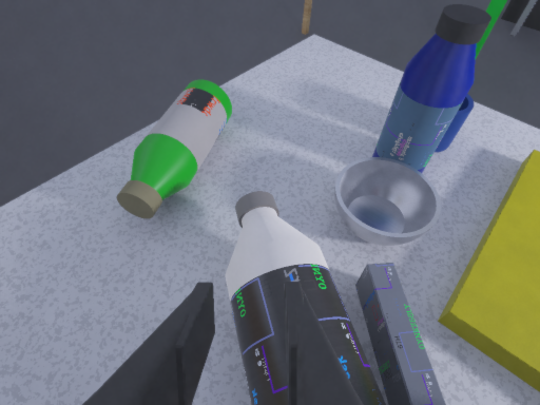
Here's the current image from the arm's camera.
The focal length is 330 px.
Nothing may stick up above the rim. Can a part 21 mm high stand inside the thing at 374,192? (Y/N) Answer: Y.
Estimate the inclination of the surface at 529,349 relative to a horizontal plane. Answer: 0 degrees.
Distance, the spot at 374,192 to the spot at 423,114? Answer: 75 mm.
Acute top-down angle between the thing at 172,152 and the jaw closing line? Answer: 73 degrees.
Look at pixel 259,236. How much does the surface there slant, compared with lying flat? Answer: 33 degrees.
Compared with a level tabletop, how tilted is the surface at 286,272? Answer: 1 degree.
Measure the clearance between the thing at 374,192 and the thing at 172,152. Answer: 115 mm.
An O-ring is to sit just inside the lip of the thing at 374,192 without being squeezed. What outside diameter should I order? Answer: 73 mm.
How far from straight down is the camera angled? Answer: 38 degrees.
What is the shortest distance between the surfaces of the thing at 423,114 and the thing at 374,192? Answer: 12 mm.
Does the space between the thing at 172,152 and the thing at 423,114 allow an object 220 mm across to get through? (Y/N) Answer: N.
